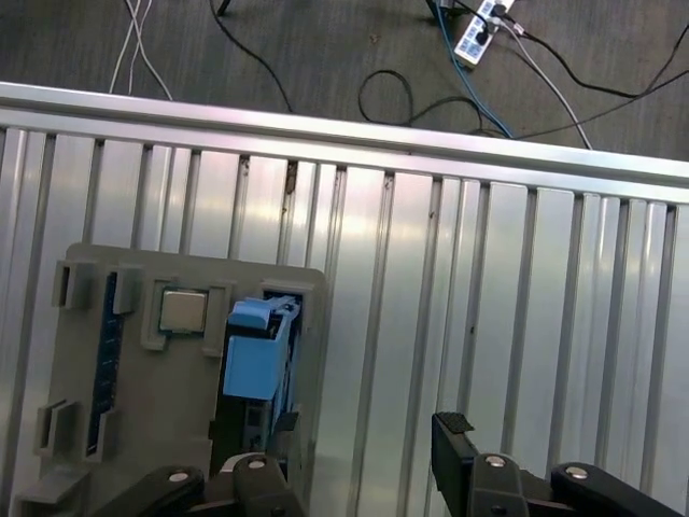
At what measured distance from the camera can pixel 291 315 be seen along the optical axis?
240mm

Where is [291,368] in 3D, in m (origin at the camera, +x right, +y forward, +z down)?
(-0.038, 0.317, 0.078)

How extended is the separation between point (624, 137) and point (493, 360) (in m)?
1.20

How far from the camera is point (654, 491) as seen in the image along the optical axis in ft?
1.14

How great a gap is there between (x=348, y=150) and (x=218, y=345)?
0.19 m

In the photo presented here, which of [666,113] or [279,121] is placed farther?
[666,113]

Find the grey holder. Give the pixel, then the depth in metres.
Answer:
[130,431], 0.333 metres

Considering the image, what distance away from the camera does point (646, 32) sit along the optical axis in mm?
1227

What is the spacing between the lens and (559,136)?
1210 mm

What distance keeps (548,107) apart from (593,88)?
0.15 metres

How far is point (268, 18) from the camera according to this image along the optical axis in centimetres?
119.9

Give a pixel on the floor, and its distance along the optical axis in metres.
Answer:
(431, 66), 1.203 metres

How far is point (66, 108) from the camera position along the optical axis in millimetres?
350

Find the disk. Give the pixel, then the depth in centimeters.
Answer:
[253, 362], 18.7 centimeters

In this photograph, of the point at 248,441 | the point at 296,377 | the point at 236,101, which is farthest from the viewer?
the point at 236,101

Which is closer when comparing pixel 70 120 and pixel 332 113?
pixel 70 120

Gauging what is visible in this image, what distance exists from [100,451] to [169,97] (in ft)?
3.64

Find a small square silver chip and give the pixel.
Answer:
(182,310)

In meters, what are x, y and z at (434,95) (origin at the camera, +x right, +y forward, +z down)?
(0.261, 1.203, -0.475)

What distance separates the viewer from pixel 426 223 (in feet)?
1.15

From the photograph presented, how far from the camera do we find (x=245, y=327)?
18.7 cm
